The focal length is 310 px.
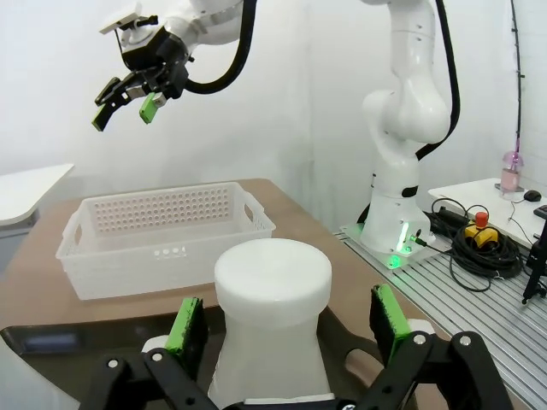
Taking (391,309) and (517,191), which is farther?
(517,191)

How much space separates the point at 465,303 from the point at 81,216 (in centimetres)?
76.4

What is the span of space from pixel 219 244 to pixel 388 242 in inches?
19.73

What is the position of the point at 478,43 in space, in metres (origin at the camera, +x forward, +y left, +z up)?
(1.628, -1.459, 1.187)

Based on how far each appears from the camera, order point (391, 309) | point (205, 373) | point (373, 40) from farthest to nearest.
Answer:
point (373, 40), point (205, 373), point (391, 309)

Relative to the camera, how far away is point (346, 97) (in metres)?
1.452

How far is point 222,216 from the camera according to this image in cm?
58.3

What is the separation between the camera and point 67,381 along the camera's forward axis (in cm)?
22.2

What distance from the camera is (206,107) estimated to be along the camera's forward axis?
1.245 m

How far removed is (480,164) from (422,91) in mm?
1937

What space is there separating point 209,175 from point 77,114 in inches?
25.27

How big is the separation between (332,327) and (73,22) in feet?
4.347

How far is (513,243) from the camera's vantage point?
28.16 inches

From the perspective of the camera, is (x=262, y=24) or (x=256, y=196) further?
(x=262, y=24)

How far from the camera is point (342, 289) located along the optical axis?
0.398 metres

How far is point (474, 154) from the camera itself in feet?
6.399

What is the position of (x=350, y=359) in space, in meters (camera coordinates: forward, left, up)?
(0.279, -0.078, -0.149)

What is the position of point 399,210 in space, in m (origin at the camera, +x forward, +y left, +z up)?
(0.711, -0.307, -0.002)

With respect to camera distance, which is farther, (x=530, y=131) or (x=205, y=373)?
(x=530, y=131)

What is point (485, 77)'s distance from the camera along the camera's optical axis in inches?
68.99

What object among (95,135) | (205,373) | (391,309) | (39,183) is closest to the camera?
(391,309)

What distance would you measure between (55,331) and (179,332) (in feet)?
0.886

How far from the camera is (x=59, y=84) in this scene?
932 mm
